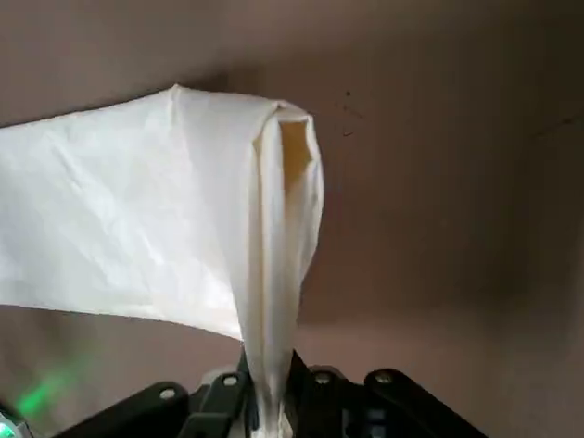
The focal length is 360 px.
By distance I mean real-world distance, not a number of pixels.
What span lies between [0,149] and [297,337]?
15.44 inches

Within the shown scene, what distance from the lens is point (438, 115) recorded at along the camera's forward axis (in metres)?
0.236

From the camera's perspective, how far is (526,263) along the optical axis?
25.4cm

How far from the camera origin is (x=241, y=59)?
268mm

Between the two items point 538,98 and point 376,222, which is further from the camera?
point 376,222

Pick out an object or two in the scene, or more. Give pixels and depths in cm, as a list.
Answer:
- fabric (182, 209): 34.1 cm

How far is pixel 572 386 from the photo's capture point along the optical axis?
27.9 centimetres

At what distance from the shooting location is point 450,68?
0.223 meters

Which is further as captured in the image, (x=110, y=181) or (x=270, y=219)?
(x=110, y=181)

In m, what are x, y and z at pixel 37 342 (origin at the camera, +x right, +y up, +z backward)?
(-0.420, -0.204, -0.587)

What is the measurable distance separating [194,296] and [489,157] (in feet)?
0.996

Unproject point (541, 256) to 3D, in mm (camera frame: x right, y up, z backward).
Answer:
(175, -27, -249)

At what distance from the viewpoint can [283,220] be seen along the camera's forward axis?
111 millimetres

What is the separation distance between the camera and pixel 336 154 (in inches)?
10.70

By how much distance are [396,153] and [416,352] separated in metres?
0.182

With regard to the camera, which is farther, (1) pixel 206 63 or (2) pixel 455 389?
(2) pixel 455 389

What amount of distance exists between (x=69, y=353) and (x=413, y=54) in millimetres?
632

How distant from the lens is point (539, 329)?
270 millimetres
